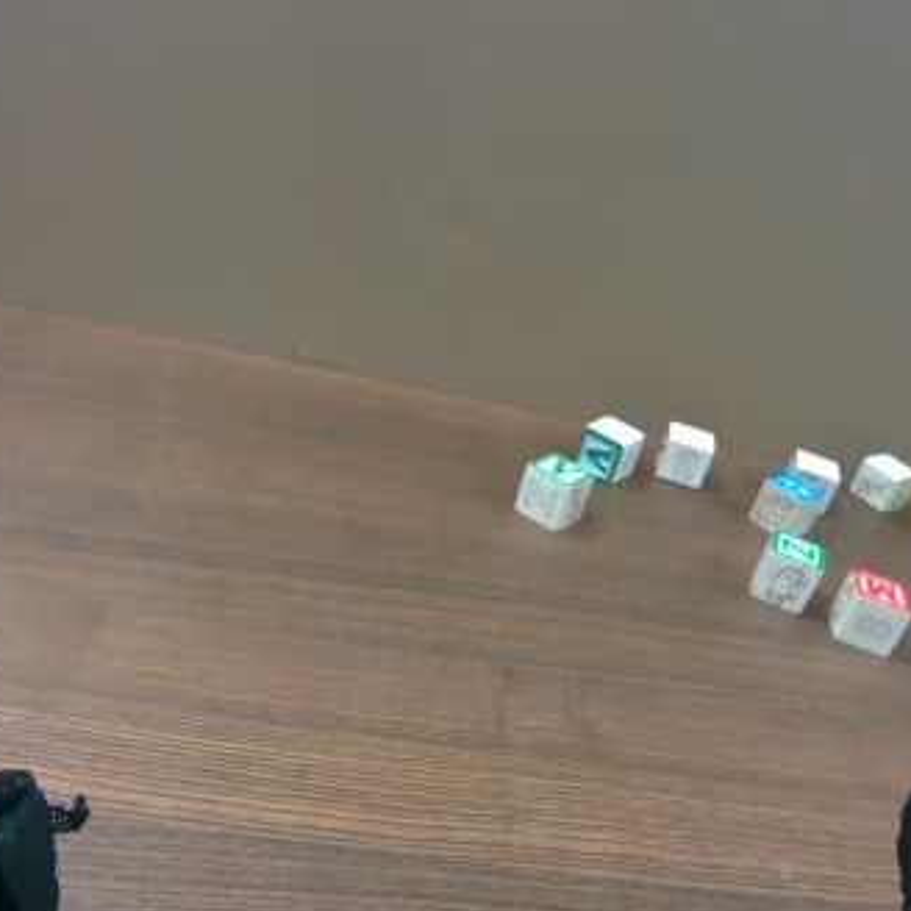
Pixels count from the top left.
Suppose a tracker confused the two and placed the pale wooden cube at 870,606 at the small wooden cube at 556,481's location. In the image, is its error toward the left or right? Left
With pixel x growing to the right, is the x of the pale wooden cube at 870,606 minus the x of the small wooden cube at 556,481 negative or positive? Positive
